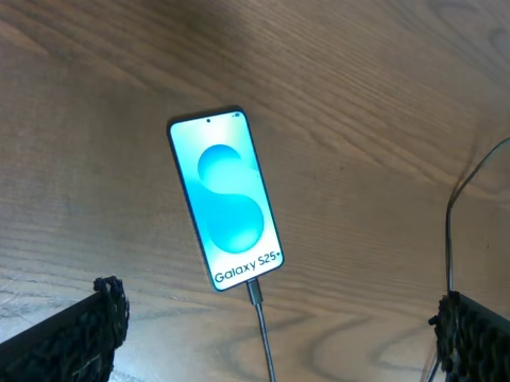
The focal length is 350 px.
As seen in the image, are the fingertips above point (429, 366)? yes
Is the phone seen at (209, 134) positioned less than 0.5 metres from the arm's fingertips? yes
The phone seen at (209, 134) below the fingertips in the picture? no
